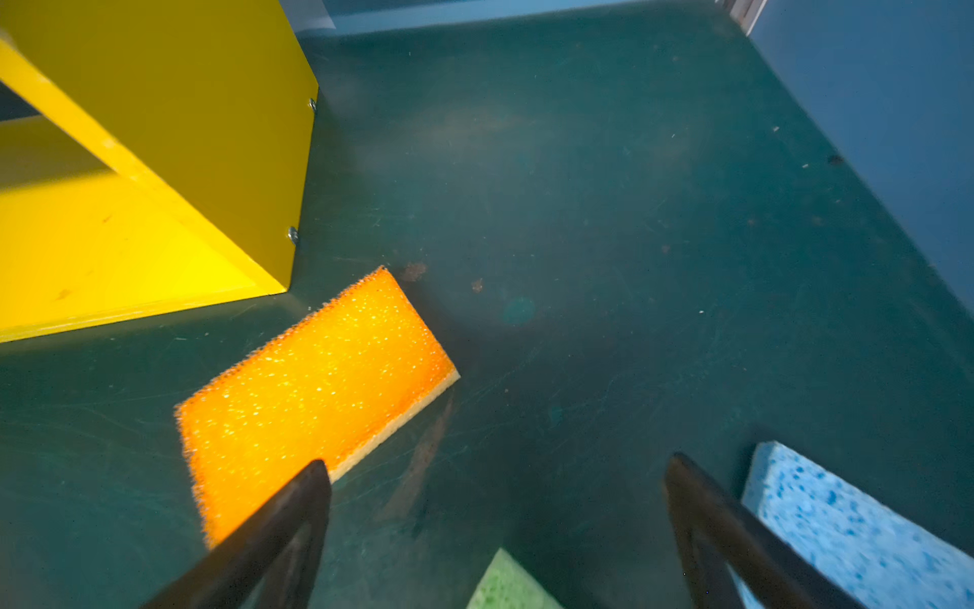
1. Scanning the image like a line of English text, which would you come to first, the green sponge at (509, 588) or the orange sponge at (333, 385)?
The orange sponge
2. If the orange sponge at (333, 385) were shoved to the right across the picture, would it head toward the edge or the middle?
The middle
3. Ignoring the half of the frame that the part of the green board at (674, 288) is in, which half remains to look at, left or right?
Left
